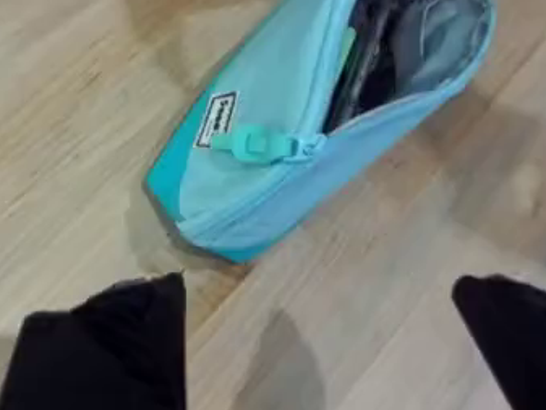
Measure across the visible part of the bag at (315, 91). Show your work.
Physical size ≈ 9.5 cm
Endpoints: (261, 26), (372, 161)
Size in pixels = √((372 - 261)² + (161 - 26)²) = 175 px
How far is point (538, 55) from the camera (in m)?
0.465
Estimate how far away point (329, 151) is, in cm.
27.2
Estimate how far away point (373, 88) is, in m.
0.356
